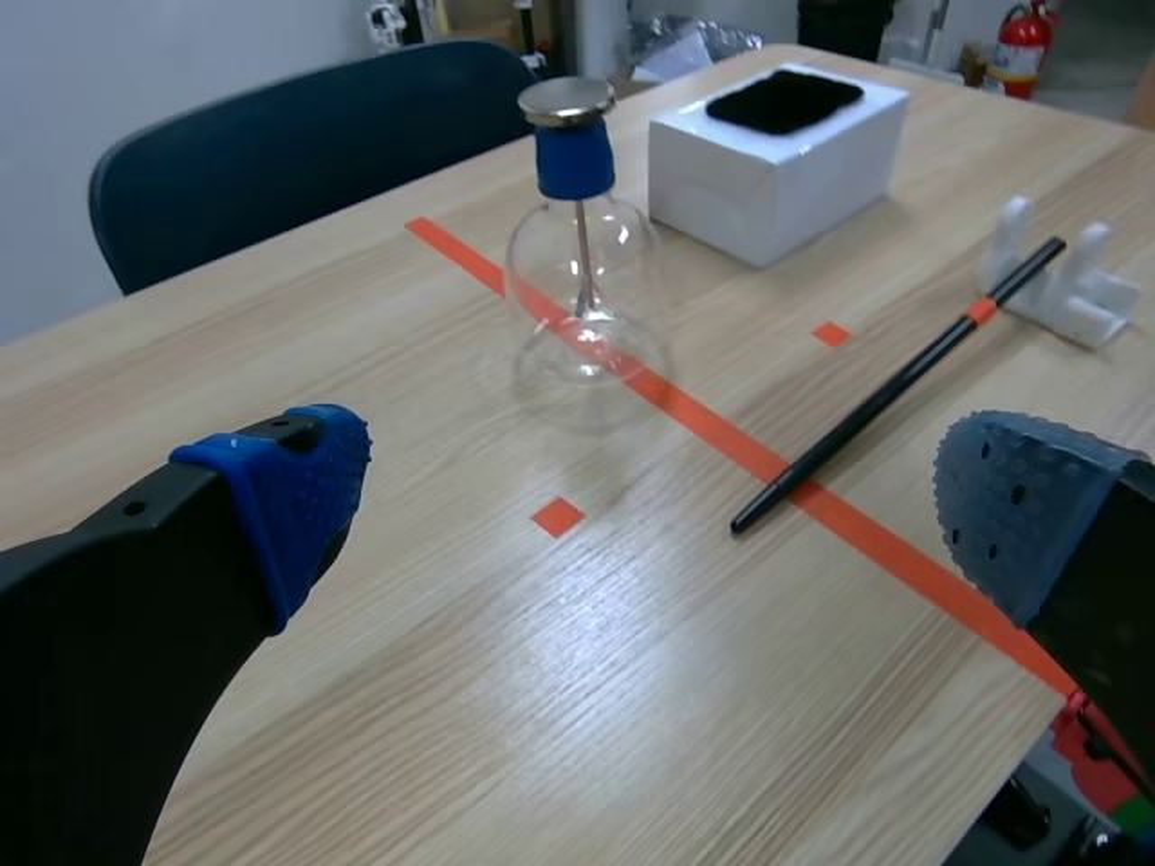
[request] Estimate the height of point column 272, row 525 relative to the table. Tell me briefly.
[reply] Measured up from the table, point column 272, row 525 is at 20.3 cm.
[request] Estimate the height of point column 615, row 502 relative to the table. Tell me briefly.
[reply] Point column 615, row 502 is 0.0 cm above the table.
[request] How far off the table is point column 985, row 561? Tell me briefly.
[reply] Point column 985, row 561 is 18.8 cm above the table.
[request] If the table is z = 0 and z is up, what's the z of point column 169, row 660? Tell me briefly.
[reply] Relative to the table, the height of point column 169, row 660 is 20.6 cm.
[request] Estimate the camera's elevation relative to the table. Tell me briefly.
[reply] The lens's height over the table is 27.3 cm.
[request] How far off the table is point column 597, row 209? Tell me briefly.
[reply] Relative to the table, the height of point column 597, row 209 is 10.0 cm.
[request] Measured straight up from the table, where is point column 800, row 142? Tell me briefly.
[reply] Point column 800, row 142 is 7.8 cm above the table.
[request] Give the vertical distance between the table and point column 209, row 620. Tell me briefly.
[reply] Measured up from the table, point column 209, row 620 is at 20.3 cm.
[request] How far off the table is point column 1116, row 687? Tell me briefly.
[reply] Measured up from the table, point column 1116, row 687 is at 19.3 cm.
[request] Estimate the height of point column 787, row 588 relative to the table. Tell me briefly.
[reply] Relative to the table, the height of point column 787, row 588 is 0.0 cm.
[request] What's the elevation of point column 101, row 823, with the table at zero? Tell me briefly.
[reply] Point column 101, row 823 is 20.4 cm above the table.
